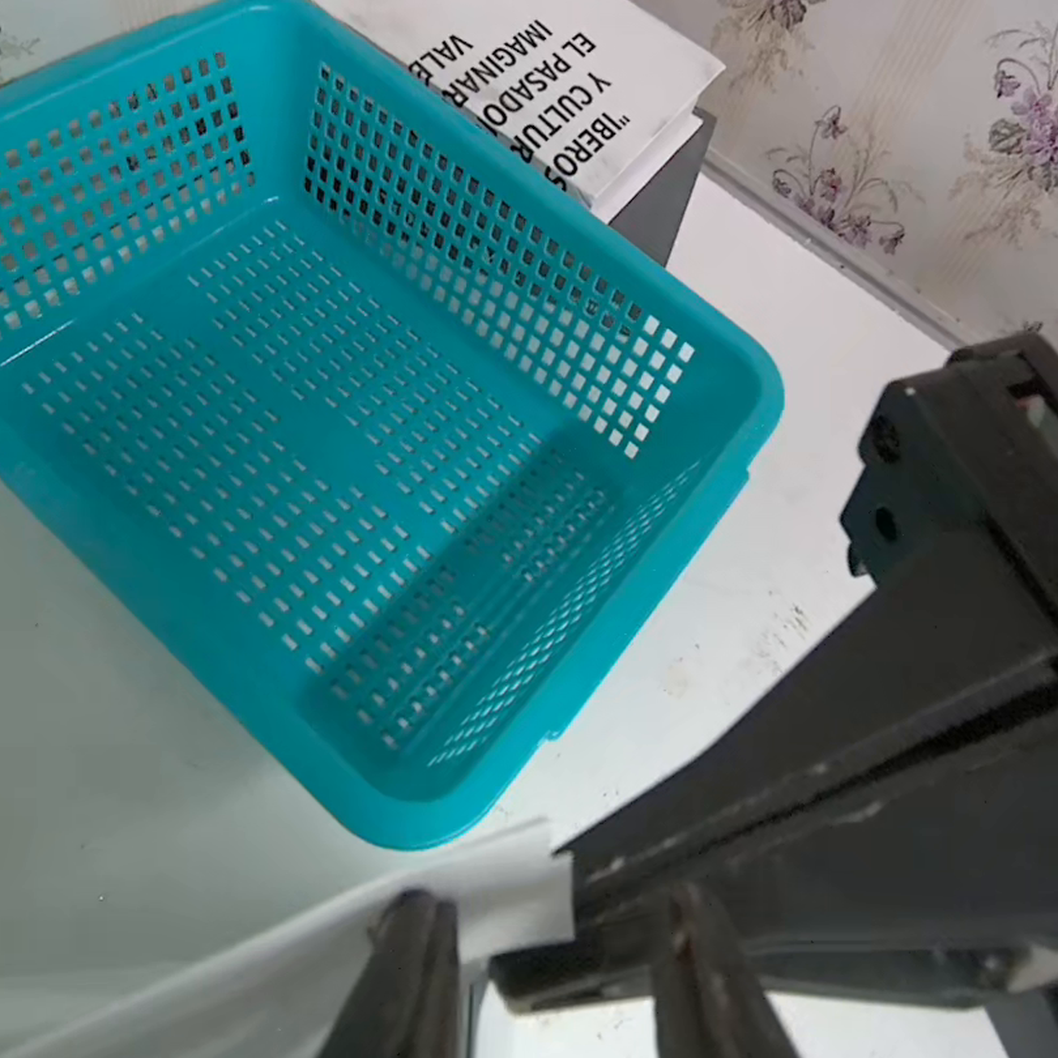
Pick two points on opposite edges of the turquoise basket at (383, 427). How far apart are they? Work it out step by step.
Actual size ≈ 35.5 cm
Edges: (37, 72), (618, 653)
Size in the image = √((618 - 37)² + (653 - 72)²) = 822 px
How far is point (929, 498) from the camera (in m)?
0.132
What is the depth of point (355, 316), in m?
0.497
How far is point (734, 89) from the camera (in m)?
0.698
